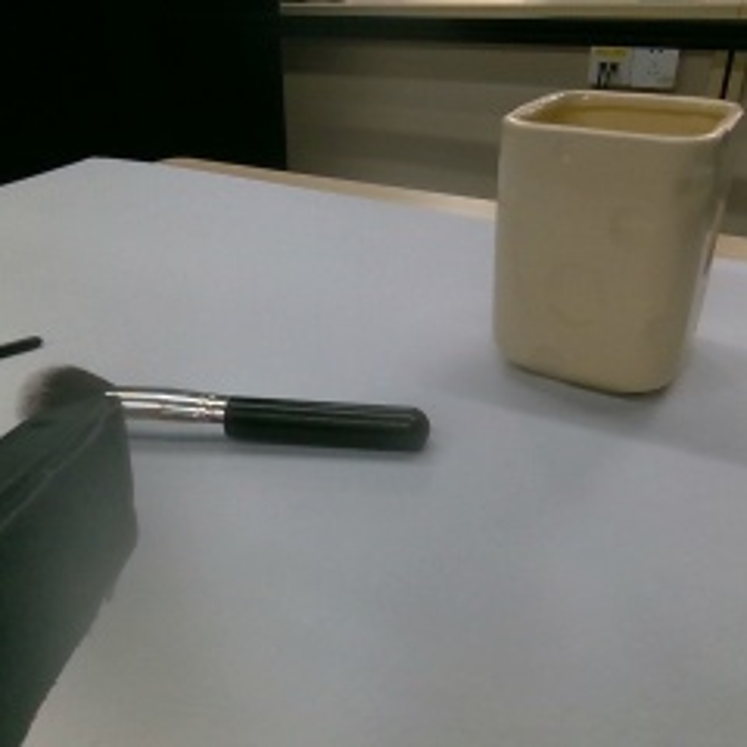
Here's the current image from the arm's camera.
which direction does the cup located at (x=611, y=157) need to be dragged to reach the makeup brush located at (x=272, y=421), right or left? Left.
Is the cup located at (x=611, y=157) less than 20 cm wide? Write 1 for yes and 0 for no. 1
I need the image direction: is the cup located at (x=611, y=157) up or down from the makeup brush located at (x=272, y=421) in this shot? Up.
